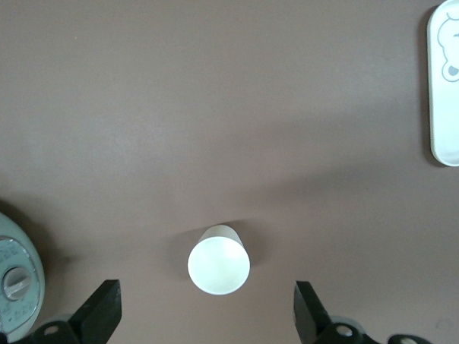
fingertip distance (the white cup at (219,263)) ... 0.20 meters
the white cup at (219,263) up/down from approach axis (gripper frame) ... 0.05 meters down
